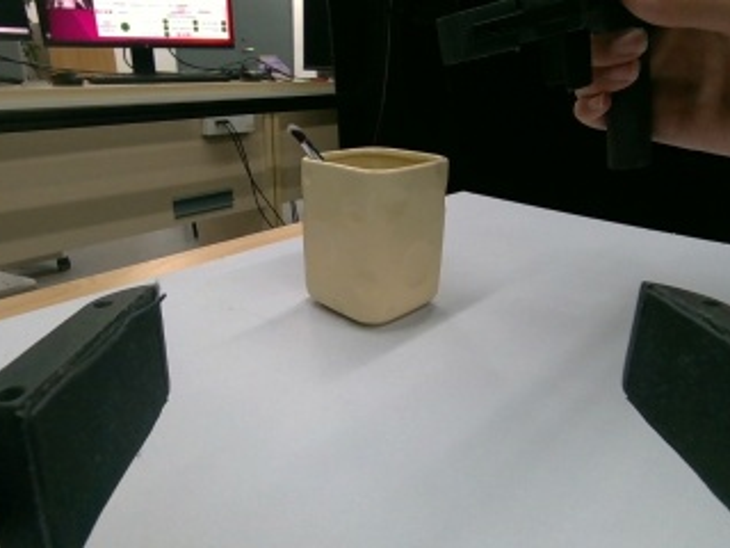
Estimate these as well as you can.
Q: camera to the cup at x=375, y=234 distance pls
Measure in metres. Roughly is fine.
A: 0.31 m
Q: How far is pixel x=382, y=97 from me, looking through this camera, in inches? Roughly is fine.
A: 55 in
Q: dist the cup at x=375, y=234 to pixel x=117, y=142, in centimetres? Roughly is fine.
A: 125 cm
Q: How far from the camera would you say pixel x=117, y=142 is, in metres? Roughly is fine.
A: 1.31 m
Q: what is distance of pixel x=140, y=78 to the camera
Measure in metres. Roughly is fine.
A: 1.55 m
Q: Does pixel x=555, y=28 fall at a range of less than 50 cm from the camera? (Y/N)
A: Y
